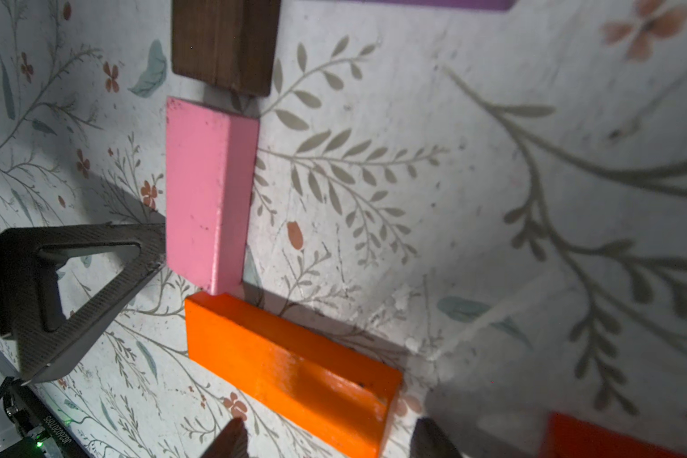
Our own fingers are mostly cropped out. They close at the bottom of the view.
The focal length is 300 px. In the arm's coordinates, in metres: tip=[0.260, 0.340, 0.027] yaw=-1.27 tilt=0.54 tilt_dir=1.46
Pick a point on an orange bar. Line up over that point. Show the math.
Orange bar: at (333, 390)
Spot straight below the gripper: (340, 427)
Error right in the image ≈ -0.003 m
Error up in the image ≈ 0.011 m
Image right, in the arm's axes = (cos(yaw), sin(yaw)) = (cos(-1.27), sin(-1.27)) = (0.296, -0.955)
Image up, in the arm's axes = (-sin(yaw), cos(yaw)) = (0.955, 0.296)
Move = error right × image right + error up × image up = -0.003 × (0.296, -0.955) + 0.011 × (0.955, 0.296) = (0.010, 0.006) m
Goal = tip + move = (0.260, 0.340) + (0.010, 0.006) = (0.270, 0.346) m
Length of the move = √(0.010² + 0.006²) = 0.012 m
Lined up already (within 0.02 m)? 0.012 < 0.02, so yes
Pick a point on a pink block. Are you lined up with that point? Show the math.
Pink block: at (211, 140)
Spot straight below the gripper: (340, 427)
Error right in the image ≈ -0.044 m
Error up in the image ≈ 0.083 m
Image right, in the arm's axes = (cos(yaw), sin(yaw)) = (cos(-1.27), sin(-1.27)) = (0.296, -0.955)
Image up, in the arm's axes = (-sin(yaw), cos(yaw)) = (0.955, 0.296)
Move = error right × image right + error up × image up = -0.044 × (0.296, -0.955) + 0.083 × (0.955, 0.296) = (0.066, 0.067) m
Goal = tip + move = (0.260, 0.340) + (0.066, 0.067) = (0.326, 0.407) m
Length of the move = √(0.066² + 0.067²) = 0.094 m
Lined up (within 0.02 m)? 0.094 ≥ 0.02, so no
